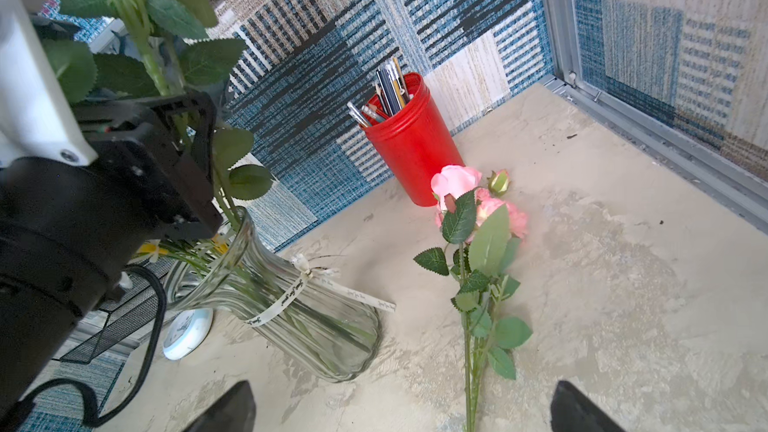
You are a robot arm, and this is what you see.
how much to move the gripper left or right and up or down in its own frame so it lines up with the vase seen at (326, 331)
9.6 cm left / 14.1 cm down
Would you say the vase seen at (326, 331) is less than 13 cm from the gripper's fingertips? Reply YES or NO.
NO
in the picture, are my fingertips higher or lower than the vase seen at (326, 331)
lower
